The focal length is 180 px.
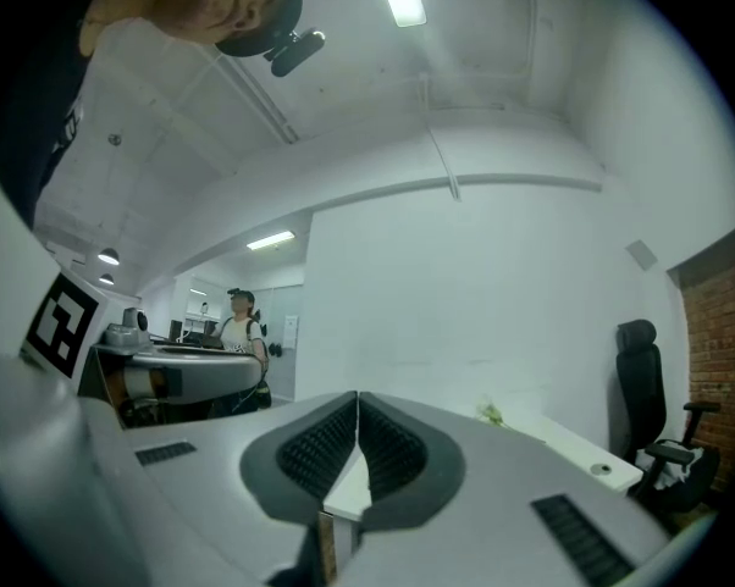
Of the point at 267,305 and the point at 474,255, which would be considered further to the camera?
the point at 267,305

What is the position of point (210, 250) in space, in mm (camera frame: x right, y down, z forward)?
(-1791, -504, 1697)

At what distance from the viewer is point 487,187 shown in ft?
3.11

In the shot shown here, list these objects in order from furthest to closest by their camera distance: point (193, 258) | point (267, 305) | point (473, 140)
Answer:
point (267, 305)
point (193, 258)
point (473, 140)

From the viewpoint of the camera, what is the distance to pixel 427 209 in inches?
40.18

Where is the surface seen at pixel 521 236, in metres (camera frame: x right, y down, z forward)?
(0.842, -0.317, 0.817)

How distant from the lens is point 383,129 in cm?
132.0

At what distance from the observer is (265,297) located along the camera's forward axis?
338.3 cm

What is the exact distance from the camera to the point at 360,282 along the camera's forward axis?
1.01 m

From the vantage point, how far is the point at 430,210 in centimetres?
101.4

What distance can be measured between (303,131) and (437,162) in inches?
62.67

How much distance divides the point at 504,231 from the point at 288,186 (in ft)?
5.51

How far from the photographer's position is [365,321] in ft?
3.11

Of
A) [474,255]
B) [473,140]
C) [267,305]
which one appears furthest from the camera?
[267,305]

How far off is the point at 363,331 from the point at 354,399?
2.777 ft

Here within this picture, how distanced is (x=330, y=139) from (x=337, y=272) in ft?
4.83

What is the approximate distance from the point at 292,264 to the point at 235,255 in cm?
132.6

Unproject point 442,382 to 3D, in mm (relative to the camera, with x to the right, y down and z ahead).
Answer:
(346, 407, 761)

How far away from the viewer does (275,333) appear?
309.2 cm

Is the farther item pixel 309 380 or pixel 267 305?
pixel 267 305

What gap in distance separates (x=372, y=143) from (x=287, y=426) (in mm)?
1798

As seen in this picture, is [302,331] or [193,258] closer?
[302,331]

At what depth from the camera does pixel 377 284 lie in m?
0.98
